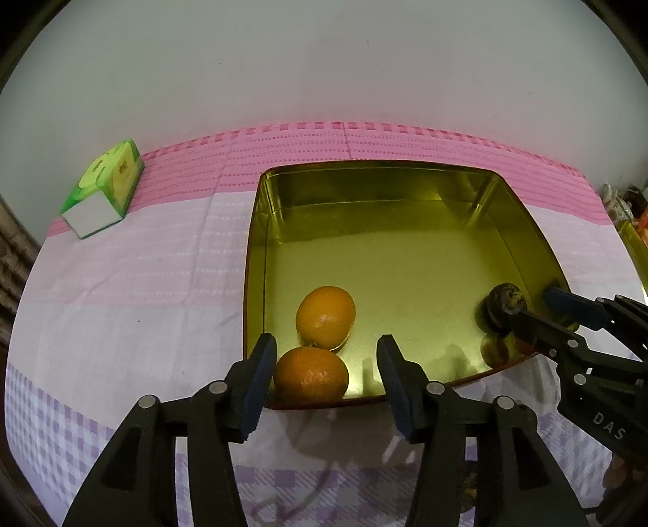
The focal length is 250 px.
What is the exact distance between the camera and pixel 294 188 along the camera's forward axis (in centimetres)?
20.7

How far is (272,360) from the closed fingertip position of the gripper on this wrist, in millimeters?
33

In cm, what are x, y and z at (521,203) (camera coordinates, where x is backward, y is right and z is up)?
(-17.2, 18.4, 6.6)

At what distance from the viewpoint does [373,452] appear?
0.124 m

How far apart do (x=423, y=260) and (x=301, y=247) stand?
0.341 ft

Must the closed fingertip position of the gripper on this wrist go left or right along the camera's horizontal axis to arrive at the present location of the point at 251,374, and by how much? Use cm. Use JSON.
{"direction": "left", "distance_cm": 2.7}

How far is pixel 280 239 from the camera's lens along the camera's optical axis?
21.2 cm

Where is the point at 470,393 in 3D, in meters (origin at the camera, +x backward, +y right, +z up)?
(-0.140, 0.103, -0.085)

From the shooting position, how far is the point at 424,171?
0.204 metres

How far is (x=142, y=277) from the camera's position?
0.631 feet

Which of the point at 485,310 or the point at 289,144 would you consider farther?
the point at 289,144

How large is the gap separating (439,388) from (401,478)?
0.323 ft

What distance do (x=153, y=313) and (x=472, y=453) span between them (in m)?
0.271

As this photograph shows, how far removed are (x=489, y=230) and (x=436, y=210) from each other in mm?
63

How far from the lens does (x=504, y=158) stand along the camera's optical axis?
0.299m

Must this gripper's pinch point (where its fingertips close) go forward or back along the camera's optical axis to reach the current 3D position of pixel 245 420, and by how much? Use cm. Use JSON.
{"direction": "back", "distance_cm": 6.4}

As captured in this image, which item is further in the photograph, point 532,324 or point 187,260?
point 187,260

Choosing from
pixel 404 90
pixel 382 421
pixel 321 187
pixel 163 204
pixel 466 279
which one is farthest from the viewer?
pixel 404 90

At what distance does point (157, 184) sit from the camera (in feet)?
0.892

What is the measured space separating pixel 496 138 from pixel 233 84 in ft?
1.456

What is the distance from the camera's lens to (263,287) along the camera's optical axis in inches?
7.03

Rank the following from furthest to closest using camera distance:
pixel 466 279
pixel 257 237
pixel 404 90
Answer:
1. pixel 404 90
2. pixel 466 279
3. pixel 257 237

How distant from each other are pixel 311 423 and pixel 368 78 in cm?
39.7

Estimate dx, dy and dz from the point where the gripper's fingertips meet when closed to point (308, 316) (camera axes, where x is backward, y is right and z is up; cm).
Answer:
(-1.0, -0.9, 1.1)

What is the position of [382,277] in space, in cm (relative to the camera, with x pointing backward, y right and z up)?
(-19.1, 4.5, -0.3)

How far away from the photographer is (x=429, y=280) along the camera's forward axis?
7.46 inches

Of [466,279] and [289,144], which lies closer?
[466,279]
